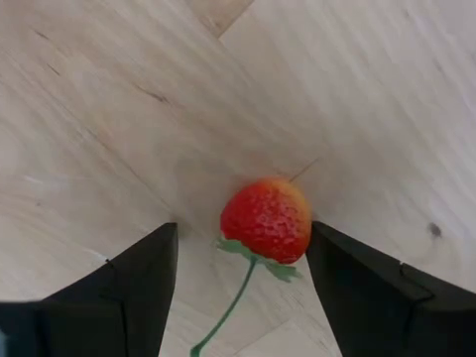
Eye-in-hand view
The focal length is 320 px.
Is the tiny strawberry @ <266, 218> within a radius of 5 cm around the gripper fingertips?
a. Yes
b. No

a

